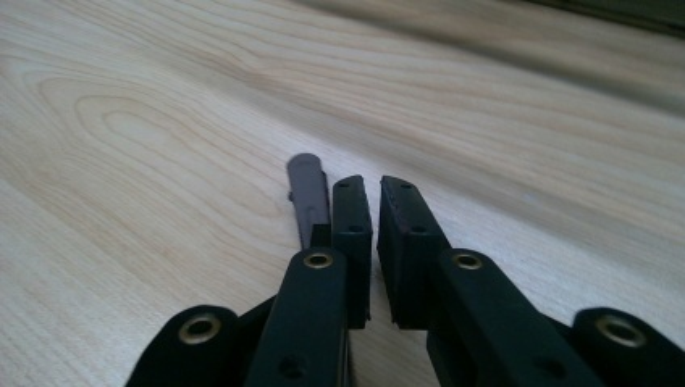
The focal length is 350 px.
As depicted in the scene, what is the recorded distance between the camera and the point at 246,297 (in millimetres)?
112

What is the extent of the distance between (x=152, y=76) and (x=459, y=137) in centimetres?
14.7

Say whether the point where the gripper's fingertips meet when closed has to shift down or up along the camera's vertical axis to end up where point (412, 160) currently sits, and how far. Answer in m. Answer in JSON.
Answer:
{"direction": "up", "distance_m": 0.019}

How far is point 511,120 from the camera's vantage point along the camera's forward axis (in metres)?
0.137

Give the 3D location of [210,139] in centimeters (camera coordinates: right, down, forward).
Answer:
(-5.5, -2.3, 14.7)

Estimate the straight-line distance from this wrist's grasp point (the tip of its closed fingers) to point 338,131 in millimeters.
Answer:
45

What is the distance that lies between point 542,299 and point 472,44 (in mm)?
116

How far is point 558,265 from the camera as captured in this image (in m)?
0.108

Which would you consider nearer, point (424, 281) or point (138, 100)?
point (424, 281)

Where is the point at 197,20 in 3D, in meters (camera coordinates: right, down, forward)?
(-0.079, -0.095, 0.192)

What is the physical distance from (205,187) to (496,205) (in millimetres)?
106

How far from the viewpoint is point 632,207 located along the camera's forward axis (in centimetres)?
11.5

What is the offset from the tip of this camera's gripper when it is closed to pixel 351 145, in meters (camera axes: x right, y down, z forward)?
(-0.005, -0.025, 0.026)

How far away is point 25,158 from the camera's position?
0.499 feet

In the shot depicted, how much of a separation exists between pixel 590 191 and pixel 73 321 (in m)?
0.177

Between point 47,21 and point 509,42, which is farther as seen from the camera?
point 47,21

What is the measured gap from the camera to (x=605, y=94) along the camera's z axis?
140 mm

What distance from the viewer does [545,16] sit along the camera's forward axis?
165mm

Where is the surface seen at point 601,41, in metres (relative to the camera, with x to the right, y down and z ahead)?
(0.115, -0.067, 0.154)

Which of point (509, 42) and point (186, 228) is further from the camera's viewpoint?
point (509, 42)

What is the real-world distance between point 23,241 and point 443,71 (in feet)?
0.592

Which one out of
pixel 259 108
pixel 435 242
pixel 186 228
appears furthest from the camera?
pixel 259 108

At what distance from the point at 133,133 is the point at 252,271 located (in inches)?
3.54

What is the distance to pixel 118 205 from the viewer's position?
13.4cm

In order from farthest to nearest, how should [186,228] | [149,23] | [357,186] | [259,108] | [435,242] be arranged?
[149,23], [259,108], [186,228], [357,186], [435,242]

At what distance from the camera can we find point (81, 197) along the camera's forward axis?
0.454ft

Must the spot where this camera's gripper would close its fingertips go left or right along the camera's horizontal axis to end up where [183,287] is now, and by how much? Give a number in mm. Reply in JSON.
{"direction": "left", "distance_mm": 61}
